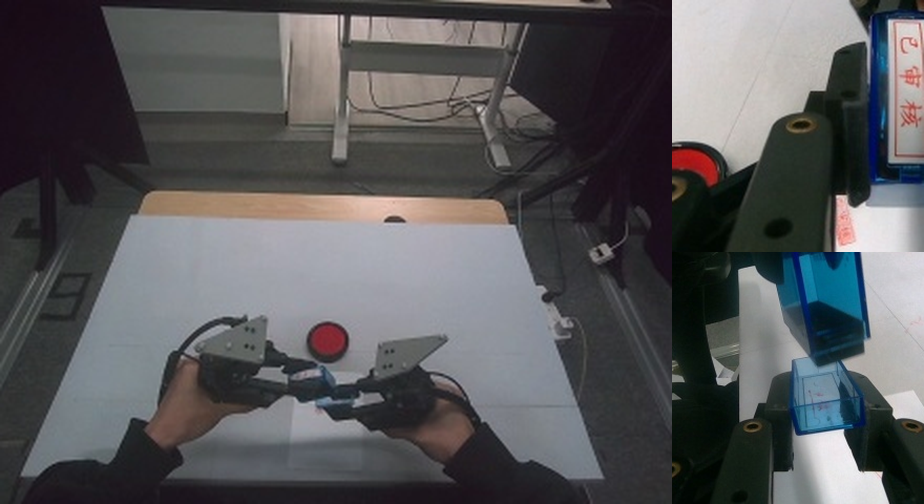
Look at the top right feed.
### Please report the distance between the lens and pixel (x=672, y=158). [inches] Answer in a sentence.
The depth of pixel (x=672, y=158) is 10.5 inches.

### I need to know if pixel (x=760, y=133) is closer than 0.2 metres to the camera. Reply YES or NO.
NO

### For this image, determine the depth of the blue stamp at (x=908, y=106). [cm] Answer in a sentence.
Measured from the camera, the blue stamp at (x=908, y=106) is 9.3 centimetres away.

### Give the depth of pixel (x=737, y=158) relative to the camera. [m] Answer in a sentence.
In this image, the depth of pixel (x=737, y=158) is roughly 0.273 metres.

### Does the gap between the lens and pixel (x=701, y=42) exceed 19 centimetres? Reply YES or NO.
YES

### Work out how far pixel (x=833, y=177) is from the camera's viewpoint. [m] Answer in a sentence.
The distance between the lens and pixel (x=833, y=177) is 0.068 metres.

